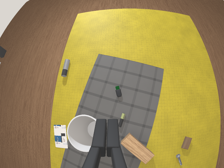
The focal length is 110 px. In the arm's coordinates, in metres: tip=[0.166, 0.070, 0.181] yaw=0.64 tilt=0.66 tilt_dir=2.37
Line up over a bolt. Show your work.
Bolt: at (179, 158)
Spot straight below the gripper: (119, 120)
Gap right in the picture ≈ 0.199 m
Gap up in the picture ≈ -0.150 m
Picture right, in the arm's axes = (cos(yaw), sin(yaw)) = (cos(0.64), sin(0.64)) = (0.802, 0.597)
Picture up, in the arm's axes = (-sin(yaw), cos(yaw)) = (-0.597, 0.802)
Move = gap right * picture right + gap up * picture up = 0.199 * (0.802, 0.597) + (-0.150) * (-0.597, 0.802) = (0.249, -0.001) m
Target = tip + move = (0.166, 0.070) + (0.249, -0.001) = (0.415, 0.069) m
Distance to move = sqrt(0.249^2 + (-0.001)^2) = 0.249 m
Lined up already (within 0.02 m)? 0.249 >= 0.02, so no
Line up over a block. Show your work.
Block: at (137, 148)
Spot straight below the gripper: (119, 120)
Gap right in the picture ≈ 0.052 m
Gap up in the picture ≈ -0.081 m
Picture right, in the arm's axes = (cos(yaw), sin(yaw)) = (cos(0.64), sin(0.64)) = (0.802, 0.597)
Picture up, in the arm's axes = (-sin(yaw), cos(yaw)) = (-0.597, 0.802)
Move = gap right * picture right + gap up * picture up = 0.052 * (0.802, 0.597) + (-0.081) * (-0.597, 0.802) = (0.090, -0.034) m
Target = tip + move = (0.166, 0.070) + (0.090, -0.034) = (0.256, 0.036) m
Distance to move = sqrt(0.090^2 + (-0.034)^2) = 0.096 m
Lined up already (within 0.02 m)? 0.096 >= 0.02, so no
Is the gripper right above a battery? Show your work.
Battery: at (121, 120)
Spot straight below the gripper: (119, 120)
Gap right in the picture ≈ 0.008 m
Gap up in the picture ≈ 0.002 m
Picture right, in the arm's axes = (cos(yaw), sin(yaw)) = (cos(0.64), sin(0.64)) = (0.802, 0.597)
Picture up, in the arm's axes = (-sin(yaw), cos(yaw)) = (-0.597, 0.802)
Move = gap right * picture right + gap up * picture up = 0.008 * (0.802, 0.597) + 0.002 * (-0.597, 0.802) = (0.005, 0.006) m
Target = tip + move = (0.166, 0.070) + (0.005, 0.006) = (0.171, 0.076) m
Distance to move = sqrt(0.005^2 + 0.006^2) = 0.008 m
Lined up (within 0.02 m)? 0.008 < 0.02, so yes
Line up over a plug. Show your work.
Plug: at (118, 91)
Spot straight below the gripper: (119, 120)
Gap right in the picture ≈ 0.000 m
Gap up in the picture ≈ 0.090 m
Picture right, in the arm's axes = (cos(yaw), sin(yaw)) = (cos(0.64), sin(0.64)) = (0.802, 0.597)
Picture up, in the arm's axes = (-sin(yaw), cos(yaw)) = (-0.597, 0.802)
Move = gap right * picture right + gap up * picture up = 0.000 * (0.802, 0.597) + 0.090 * (-0.597, 0.802) = (-0.054, 0.072) m
Target = tip + move = (0.166, 0.070) + (-0.054, 0.072) = (0.112, 0.142) m
Distance to move = sqrt((-0.054)^2 + 0.072^2) = 0.090 m
Lined up already (within 0.02 m)? 0.090 >= 0.02, so no
